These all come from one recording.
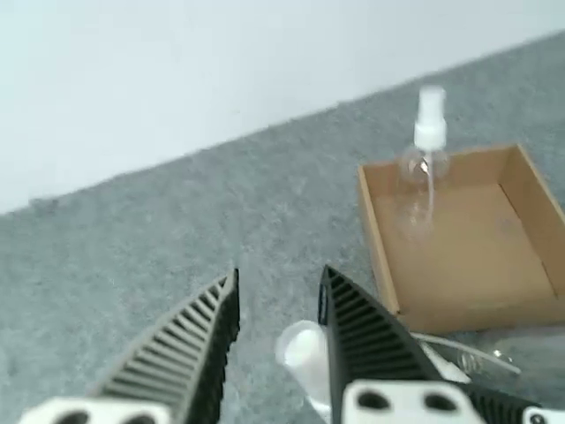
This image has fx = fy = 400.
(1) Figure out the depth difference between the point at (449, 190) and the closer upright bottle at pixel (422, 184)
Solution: 6.4 cm
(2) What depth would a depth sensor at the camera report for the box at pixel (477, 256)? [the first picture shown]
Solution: 35.2 cm
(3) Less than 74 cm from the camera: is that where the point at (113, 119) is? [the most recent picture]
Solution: yes
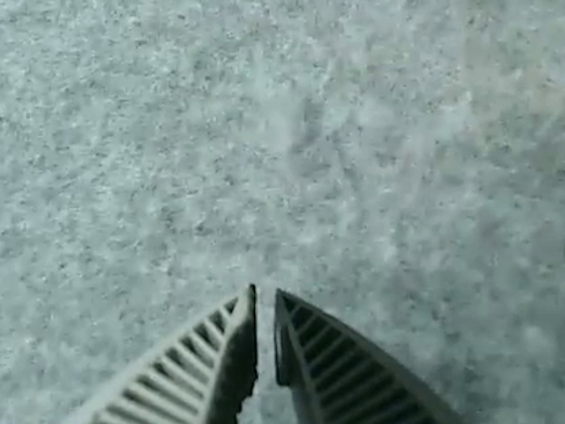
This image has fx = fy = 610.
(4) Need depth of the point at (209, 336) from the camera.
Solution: 11.8 cm
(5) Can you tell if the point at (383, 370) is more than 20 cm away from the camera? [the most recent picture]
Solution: no
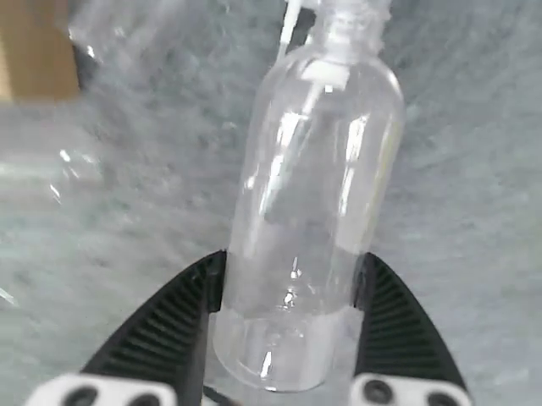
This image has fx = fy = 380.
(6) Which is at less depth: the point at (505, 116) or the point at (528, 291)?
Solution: the point at (505, 116)
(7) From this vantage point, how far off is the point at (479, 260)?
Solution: 21.2 cm
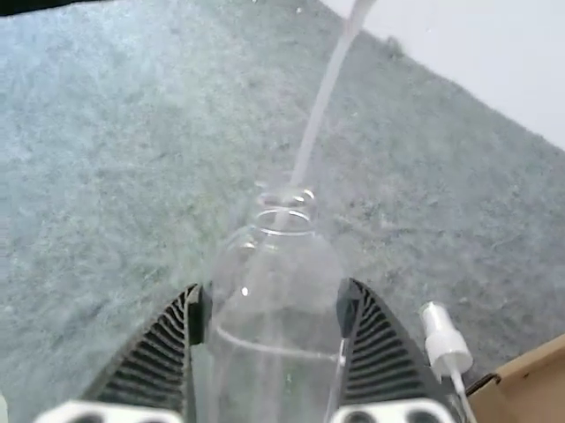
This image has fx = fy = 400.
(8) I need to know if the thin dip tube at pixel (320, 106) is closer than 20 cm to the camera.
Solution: no
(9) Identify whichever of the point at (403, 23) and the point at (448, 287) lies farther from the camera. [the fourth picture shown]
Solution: the point at (403, 23)
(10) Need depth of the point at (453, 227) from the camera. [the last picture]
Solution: 30.5 cm
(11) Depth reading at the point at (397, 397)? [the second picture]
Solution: 9.8 cm
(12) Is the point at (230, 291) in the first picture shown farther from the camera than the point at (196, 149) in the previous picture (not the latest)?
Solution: no
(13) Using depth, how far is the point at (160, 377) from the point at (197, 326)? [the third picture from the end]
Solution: 1.7 cm
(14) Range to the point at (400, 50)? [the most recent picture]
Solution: 47.0 cm
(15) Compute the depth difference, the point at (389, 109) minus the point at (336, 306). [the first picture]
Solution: 37.4 cm
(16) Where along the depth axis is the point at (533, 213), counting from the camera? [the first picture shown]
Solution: 34.7 cm
